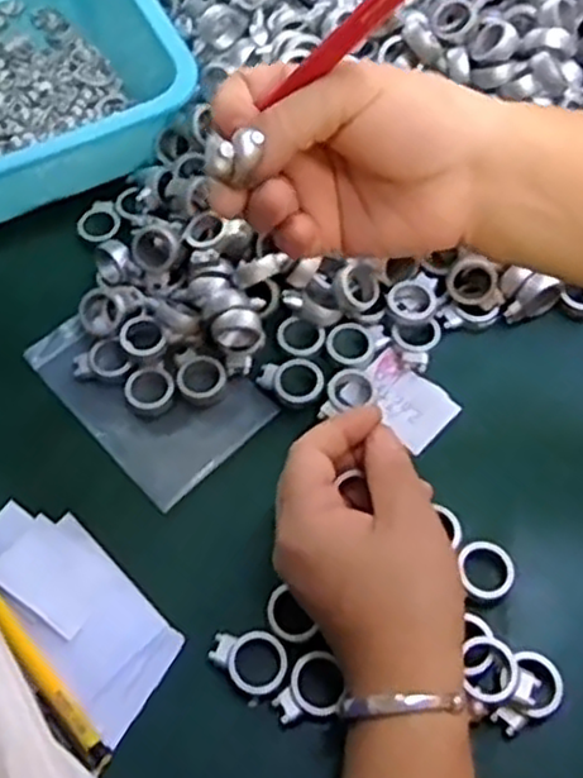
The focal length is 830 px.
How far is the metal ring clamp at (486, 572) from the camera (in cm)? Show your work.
Edge pixels: (486, 540), (486, 604)
Real span ≈ 2.9 cm
Apparent span = 604 - 540 = 64 px
Distance = focal length · real span / apparent span = 830 · 2.9 / 64 = 37.6 cm
